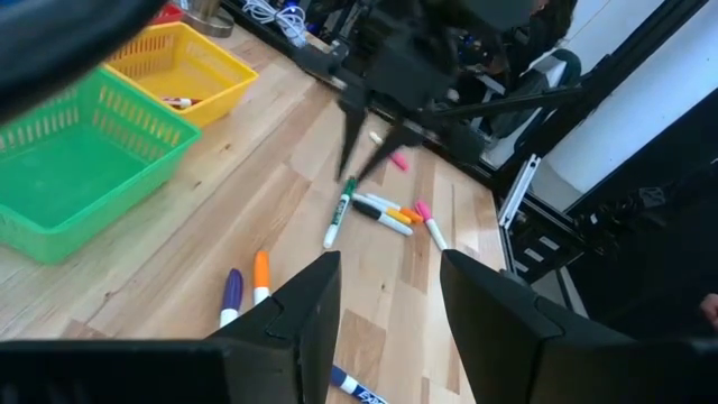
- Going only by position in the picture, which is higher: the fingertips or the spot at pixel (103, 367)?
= the fingertips
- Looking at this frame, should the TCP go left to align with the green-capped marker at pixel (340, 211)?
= yes
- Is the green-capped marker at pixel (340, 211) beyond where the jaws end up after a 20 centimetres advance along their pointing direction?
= yes
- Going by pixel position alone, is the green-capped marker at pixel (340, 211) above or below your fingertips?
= above
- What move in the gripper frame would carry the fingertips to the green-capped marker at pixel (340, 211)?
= left: 3.6 centimetres; down: 9.6 centimetres; forward: 30.0 centimetres
